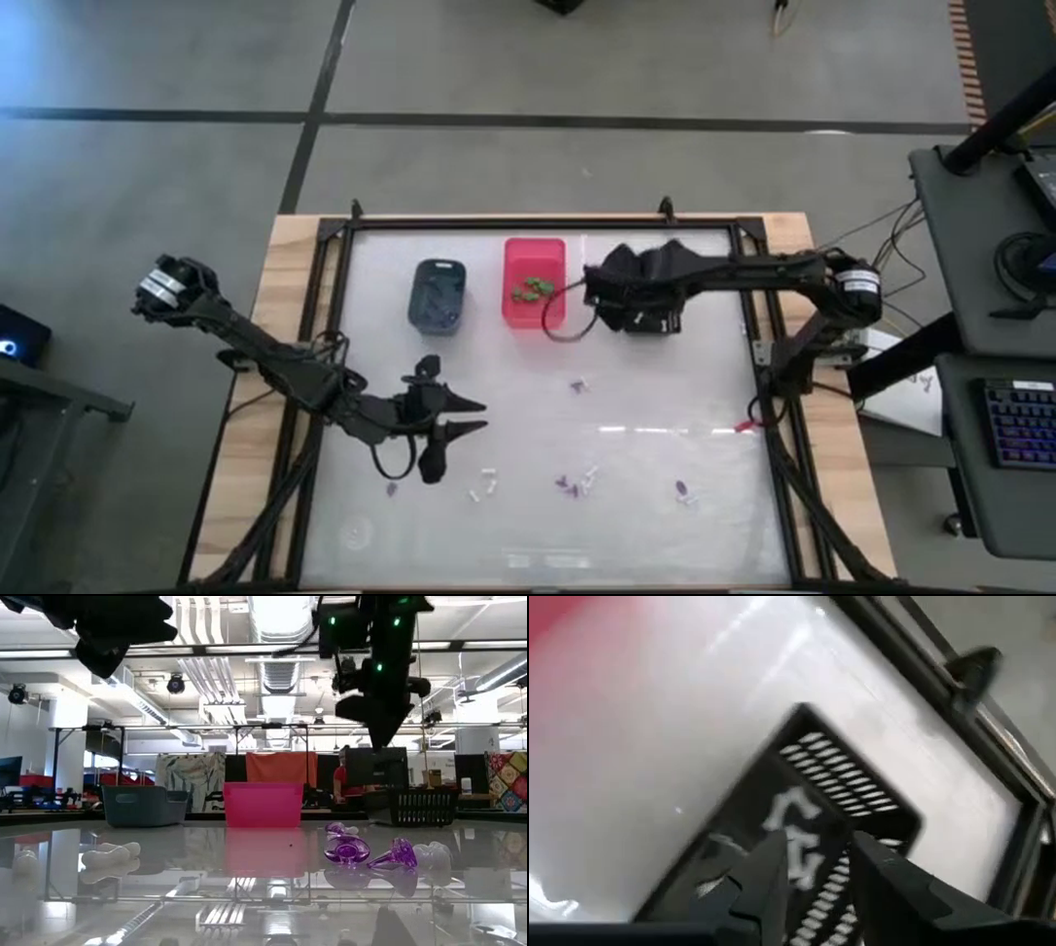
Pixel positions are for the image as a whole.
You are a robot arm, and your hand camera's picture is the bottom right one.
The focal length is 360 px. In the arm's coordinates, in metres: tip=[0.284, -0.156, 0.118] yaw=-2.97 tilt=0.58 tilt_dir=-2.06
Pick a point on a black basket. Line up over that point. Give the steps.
Black basket: pixel (820, 815)
Spot straight below the gripper: (735, 836)
Error right in the image ≈ 0.061 m
Error up in the image ≈ 0.013 m
Image right, in the arm's axes = (cos(yaw), sin(yaw)) = (cos(-2.97), sin(-2.97)) = (-0.985, -0.171)
Image up, in the arm's axes = (-sin(yaw), cos(yaw)) = (0.171, -0.985)
Move = error right × image right + error up × image up = 0.061 × (-0.985, -0.171) + 0.013 × (0.171, -0.985) = (-0.058, -0.023) m
Goal = tip + move = (0.284, -0.156) + (-0.058, -0.023) = (0.226, -0.179) m
Distance to move = √((-0.058)² + (-0.023)²) = 0.062 m
Lined up already (within 0.02 m)? 0.062 ≥ 0.02, so no
